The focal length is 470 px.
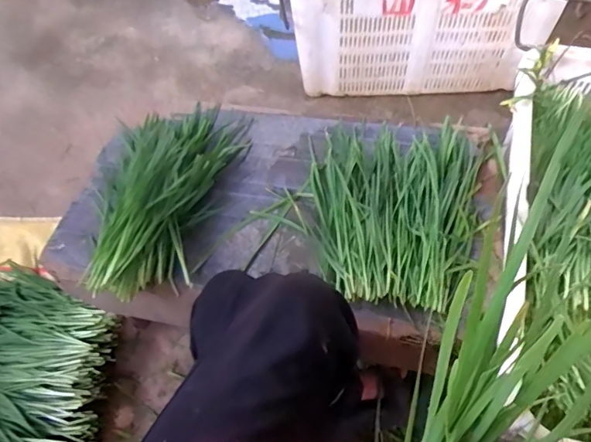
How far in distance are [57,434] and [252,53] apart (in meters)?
1.217

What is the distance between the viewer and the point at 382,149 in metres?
0.845

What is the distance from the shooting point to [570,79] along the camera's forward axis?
33.94 inches

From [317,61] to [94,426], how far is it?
3.267 ft

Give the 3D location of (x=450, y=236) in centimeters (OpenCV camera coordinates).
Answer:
(23.2, 2.3, 70.4)

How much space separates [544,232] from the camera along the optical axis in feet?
2.217

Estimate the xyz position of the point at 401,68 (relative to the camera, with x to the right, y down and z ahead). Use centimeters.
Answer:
(28.4, -41.1, 126.6)

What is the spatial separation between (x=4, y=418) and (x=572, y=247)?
0.959 m

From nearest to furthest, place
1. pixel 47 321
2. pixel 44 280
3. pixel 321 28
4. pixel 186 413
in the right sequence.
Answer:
pixel 186 413, pixel 47 321, pixel 44 280, pixel 321 28

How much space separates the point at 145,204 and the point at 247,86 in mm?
796

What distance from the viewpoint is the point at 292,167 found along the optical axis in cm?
85.7

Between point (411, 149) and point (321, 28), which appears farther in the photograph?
point (321, 28)

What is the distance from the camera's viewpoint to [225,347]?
0.453 metres

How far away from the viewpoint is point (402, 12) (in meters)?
1.121

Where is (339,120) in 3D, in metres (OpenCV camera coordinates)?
(0.085, -0.197, 0.918)

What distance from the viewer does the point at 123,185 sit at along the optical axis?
830mm

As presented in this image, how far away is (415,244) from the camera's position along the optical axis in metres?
0.702

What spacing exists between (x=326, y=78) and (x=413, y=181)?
64.7 centimetres

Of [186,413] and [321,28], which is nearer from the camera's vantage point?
[186,413]

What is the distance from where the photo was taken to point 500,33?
116.3 centimetres

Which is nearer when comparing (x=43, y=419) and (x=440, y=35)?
(x=43, y=419)

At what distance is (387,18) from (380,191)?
0.582 metres

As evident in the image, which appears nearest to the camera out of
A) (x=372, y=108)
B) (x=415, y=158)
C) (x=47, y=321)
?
(x=415, y=158)
